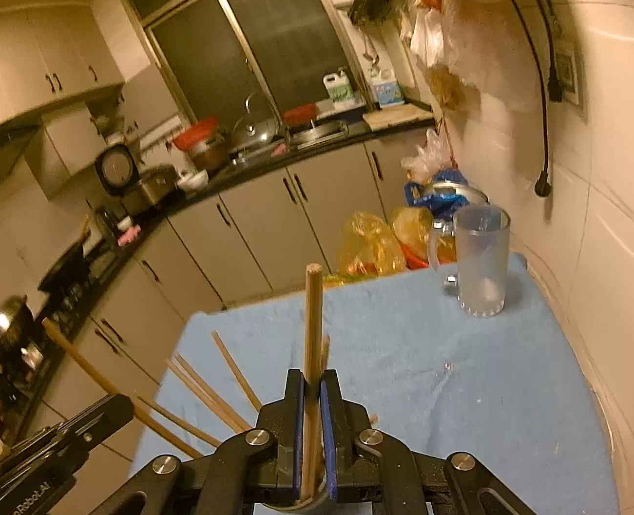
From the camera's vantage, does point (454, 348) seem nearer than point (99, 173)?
Yes

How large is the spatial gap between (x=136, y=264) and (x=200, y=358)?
916 mm

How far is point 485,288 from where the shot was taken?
0.371 meters

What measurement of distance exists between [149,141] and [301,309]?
1866 mm

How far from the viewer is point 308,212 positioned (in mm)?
1451

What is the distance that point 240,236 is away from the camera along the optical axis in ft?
5.064

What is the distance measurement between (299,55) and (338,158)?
0.855m

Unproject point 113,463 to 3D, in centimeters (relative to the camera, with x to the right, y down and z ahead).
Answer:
(-75.5, 72.6, 70.9)

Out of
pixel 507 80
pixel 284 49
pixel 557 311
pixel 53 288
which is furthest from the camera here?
pixel 284 49

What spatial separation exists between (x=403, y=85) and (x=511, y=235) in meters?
1.040

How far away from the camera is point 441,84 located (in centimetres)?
74.6

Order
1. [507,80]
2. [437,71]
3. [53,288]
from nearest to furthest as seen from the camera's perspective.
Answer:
1. [507,80]
2. [437,71]
3. [53,288]

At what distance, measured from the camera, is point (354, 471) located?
66mm

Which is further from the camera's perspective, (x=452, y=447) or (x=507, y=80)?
(x=507, y=80)

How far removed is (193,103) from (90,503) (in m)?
2.192

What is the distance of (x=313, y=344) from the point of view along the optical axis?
118 mm

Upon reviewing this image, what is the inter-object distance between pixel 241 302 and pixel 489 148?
1.603 metres

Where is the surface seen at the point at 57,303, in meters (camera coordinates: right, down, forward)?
(-1.094, 0.144, 0.898)

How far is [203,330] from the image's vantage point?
1.921 ft

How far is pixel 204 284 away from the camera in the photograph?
66.61 inches

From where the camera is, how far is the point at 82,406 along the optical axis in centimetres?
69.6

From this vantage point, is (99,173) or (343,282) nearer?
(343,282)

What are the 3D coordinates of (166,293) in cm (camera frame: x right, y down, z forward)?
(-74.4, 16.1, 134.2)
